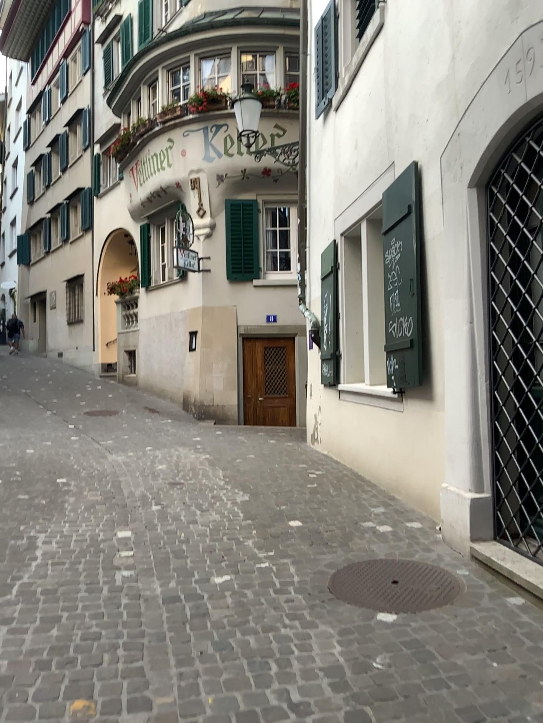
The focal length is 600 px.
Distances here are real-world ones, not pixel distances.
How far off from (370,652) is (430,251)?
2699 millimetres

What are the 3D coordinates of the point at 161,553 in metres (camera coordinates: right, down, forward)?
(-0.68, 1.25, 3.76)

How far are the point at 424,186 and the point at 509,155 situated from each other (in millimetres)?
936

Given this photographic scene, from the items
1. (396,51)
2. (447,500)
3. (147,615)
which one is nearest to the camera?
(147,615)

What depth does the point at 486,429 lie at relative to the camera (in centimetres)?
375

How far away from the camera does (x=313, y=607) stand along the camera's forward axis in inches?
119

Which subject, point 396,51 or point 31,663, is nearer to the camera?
point 31,663

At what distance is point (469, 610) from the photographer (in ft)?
9.61

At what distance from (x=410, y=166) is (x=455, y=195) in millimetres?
865

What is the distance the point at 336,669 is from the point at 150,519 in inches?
91.5

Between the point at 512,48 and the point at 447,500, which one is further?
the point at 447,500

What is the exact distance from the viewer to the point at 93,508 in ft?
15.4

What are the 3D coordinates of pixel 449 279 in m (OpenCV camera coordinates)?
(1.17, -0.48, 3.93)

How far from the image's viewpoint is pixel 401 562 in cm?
358

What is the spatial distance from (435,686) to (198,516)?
8.28 ft

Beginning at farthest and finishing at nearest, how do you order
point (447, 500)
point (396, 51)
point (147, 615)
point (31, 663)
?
point (396, 51) → point (447, 500) → point (147, 615) → point (31, 663)

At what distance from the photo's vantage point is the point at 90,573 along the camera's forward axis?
11.2ft

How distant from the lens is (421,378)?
15.8 ft

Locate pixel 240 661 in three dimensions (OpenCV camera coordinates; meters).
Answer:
(-0.12, 1.28, 2.49)

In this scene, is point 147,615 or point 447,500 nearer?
point 147,615

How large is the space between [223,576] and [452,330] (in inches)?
82.0

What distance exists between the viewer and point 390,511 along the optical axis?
15.0 ft

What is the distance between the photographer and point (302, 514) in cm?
457
